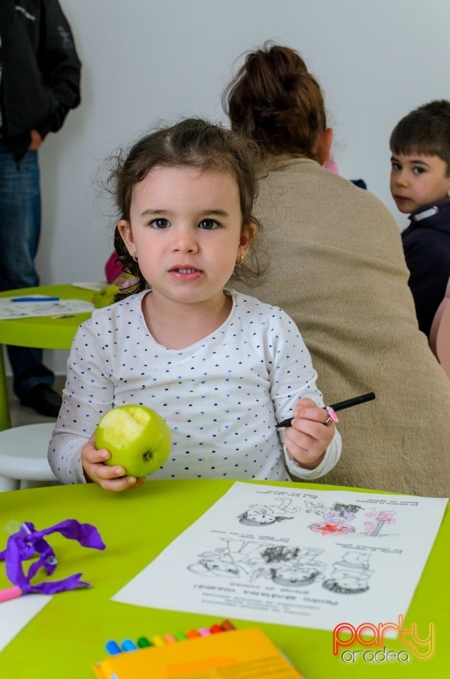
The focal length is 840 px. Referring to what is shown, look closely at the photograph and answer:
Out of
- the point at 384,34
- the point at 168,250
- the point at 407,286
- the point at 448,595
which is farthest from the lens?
the point at 384,34

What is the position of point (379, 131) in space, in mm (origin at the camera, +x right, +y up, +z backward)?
(830, 1119, -4484)

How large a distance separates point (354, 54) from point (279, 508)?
3.91m

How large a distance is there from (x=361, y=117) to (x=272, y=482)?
3737 millimetres

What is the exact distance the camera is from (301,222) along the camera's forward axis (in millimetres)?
1811

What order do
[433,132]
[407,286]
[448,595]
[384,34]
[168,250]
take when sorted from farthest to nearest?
[384,34] → [433,132] → [407,286] → [168,250] → [448,595]

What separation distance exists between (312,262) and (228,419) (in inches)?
22.0

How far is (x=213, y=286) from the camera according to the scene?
4.23ft

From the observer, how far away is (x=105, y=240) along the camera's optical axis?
15.0 feet

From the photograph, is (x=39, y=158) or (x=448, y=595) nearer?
(x=448, y=595)

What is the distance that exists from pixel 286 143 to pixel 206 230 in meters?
0.75

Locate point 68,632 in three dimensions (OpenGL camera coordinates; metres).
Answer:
(-0.13, -0.24, -0.67)

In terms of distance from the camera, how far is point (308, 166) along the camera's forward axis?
73.9 inches

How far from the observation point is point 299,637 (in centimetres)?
66

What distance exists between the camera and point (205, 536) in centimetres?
86

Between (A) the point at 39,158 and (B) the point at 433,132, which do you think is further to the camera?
(A) the point at 39,158

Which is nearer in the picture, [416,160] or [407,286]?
[407,286]

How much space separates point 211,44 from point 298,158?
2812 mm

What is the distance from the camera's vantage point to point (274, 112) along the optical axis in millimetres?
1914

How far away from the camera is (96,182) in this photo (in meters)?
1.63

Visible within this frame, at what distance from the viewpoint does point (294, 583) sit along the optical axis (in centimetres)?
75

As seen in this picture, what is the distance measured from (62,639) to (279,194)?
132cm

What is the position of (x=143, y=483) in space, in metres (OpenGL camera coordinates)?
(-0.10, -0.18, -1.05)
